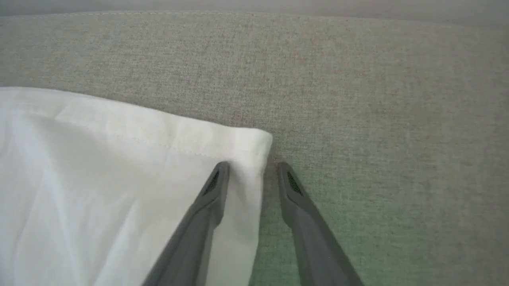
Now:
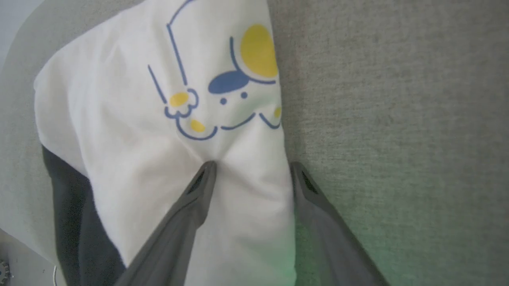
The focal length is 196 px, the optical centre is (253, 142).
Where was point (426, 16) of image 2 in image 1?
out of view
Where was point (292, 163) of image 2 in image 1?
moved
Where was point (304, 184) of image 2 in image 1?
on the gripper
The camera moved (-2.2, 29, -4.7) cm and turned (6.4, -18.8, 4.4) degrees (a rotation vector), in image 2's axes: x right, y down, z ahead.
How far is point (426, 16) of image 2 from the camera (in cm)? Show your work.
Match in image 1: out of view, so can't triangulate
Depth by eye ~ 8.3 cm
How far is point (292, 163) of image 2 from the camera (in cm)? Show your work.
Match in image 1: it moved, so can't triangulate
Depth by eye ~ 9.7 cm
